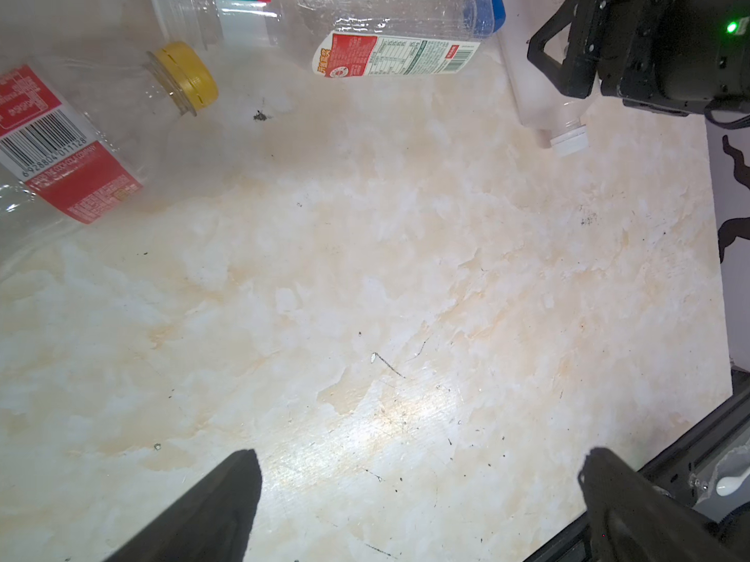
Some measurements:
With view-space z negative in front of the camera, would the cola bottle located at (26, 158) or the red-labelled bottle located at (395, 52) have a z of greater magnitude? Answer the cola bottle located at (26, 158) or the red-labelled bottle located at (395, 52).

the red-labelled bottle

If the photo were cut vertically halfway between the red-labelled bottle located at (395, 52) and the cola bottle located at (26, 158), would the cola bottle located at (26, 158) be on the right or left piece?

left

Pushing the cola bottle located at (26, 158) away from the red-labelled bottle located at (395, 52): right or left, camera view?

left

